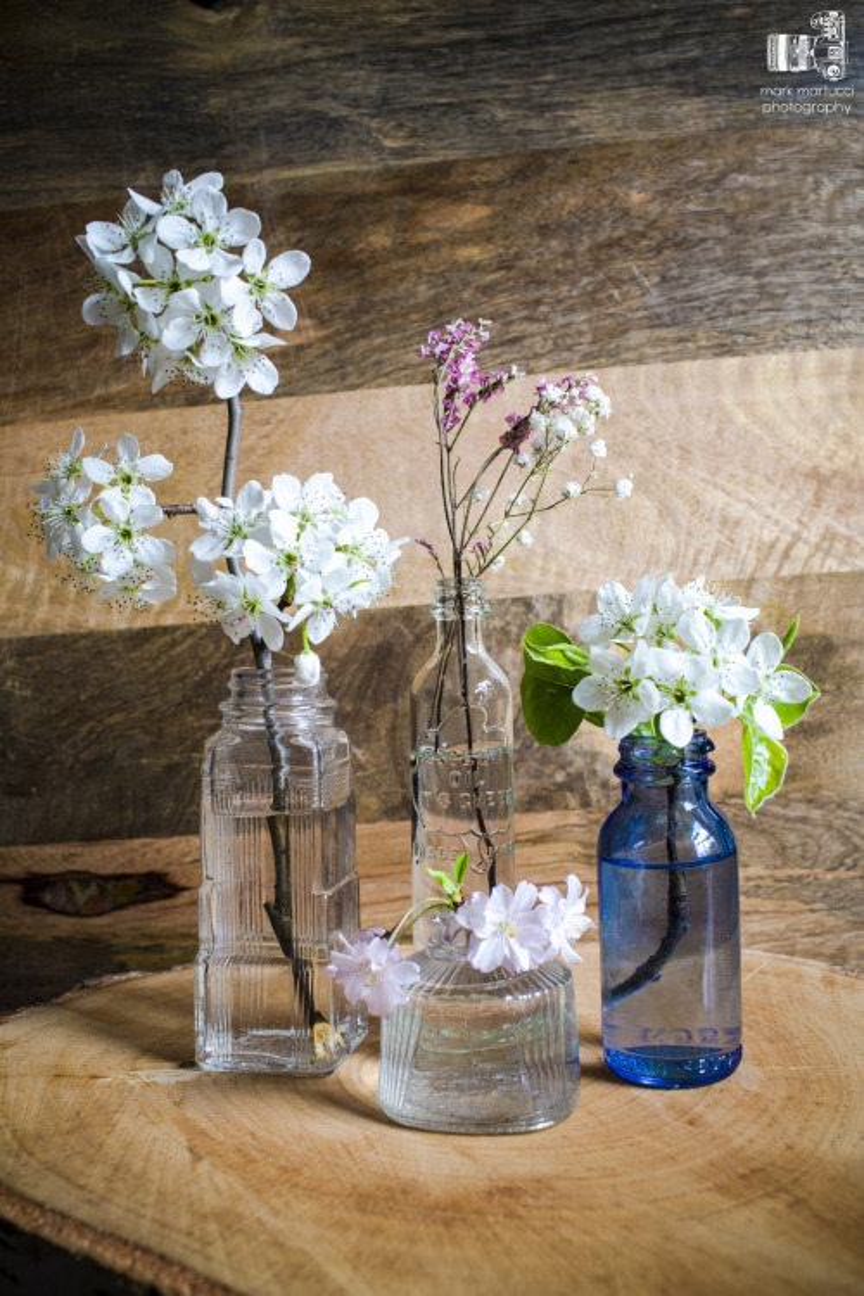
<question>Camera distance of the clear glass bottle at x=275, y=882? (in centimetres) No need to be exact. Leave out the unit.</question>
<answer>65</answer>
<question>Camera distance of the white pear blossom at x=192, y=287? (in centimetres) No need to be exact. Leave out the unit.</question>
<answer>61</answer>
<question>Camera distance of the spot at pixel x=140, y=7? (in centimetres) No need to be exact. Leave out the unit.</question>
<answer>84</answer>
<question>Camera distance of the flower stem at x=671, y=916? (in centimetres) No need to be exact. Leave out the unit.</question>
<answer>61</answer>
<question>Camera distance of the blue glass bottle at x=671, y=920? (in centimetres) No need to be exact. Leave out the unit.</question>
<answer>61</answer>
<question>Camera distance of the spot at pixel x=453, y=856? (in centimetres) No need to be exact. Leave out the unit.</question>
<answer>68</answer>
